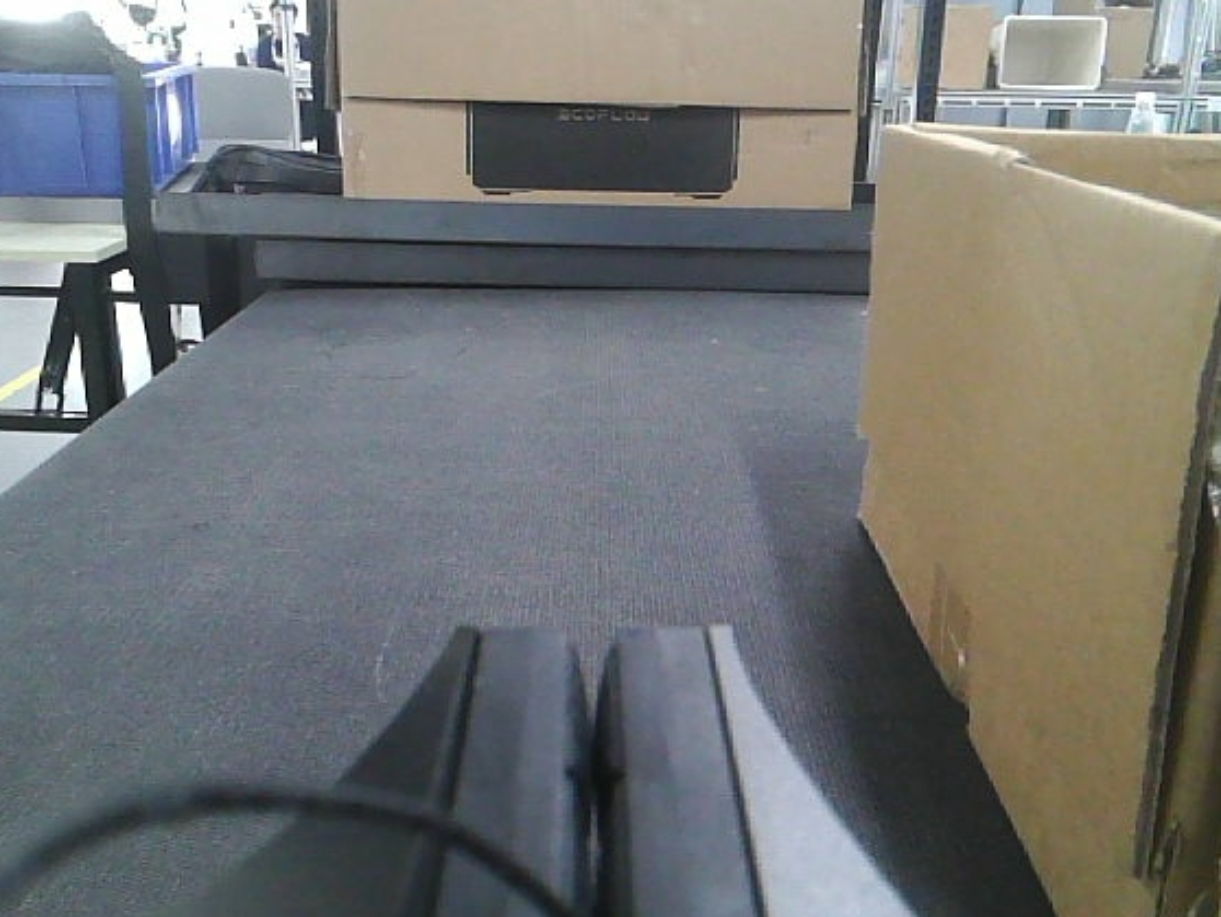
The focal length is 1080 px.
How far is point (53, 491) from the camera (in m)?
0.565
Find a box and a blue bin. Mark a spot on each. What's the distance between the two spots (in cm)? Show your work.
Box: pixel (506, 73), depth ≈ 94.1 cm
Blue bin: pixel (51, 128), depth ≈ 137.0 cm
Difference across the image ≈ 60.1 cm
Depth difference = 137.0 − 94.1 = 42.9 cm
Straight-line distance = √(difference across the image² + depth difference²) = √(60.1² + 42.9²) = 73.8 cm
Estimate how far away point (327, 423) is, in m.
0.661
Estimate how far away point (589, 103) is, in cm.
95.3
